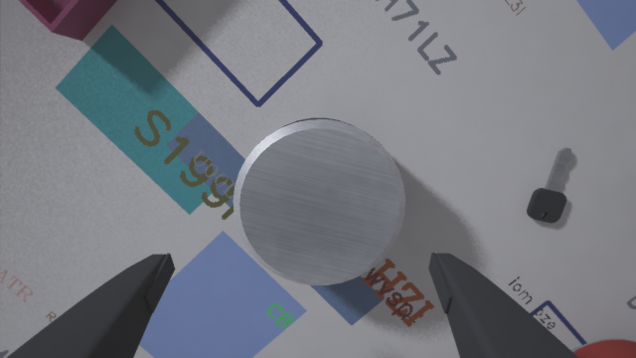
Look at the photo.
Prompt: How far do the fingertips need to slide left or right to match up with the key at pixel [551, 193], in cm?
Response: 14.0 cm to the right.

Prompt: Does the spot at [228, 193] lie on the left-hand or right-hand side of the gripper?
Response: Left.

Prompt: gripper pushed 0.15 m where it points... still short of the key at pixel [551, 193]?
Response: No.

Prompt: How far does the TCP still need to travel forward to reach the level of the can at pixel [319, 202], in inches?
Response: 1.3 in.

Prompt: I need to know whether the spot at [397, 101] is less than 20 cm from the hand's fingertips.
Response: Yes.

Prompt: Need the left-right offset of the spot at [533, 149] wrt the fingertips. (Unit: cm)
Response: 12.9 cm to the right.

